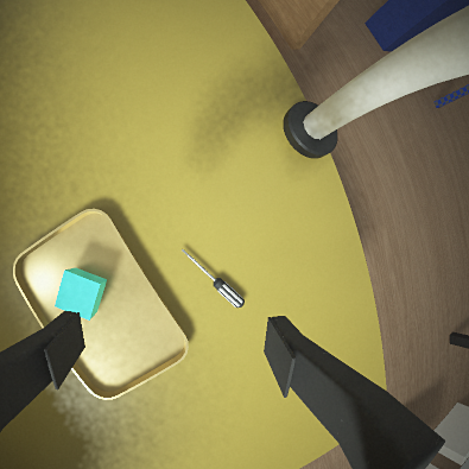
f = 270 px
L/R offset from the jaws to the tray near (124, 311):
Left: 0.073 metres.
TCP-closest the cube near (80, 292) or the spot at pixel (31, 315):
The cube near (80, 292).
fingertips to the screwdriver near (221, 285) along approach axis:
0.178 metres.
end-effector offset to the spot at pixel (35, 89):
Left: 0.222 metres / up: 0.238 metres / forward: 0.212 metres.
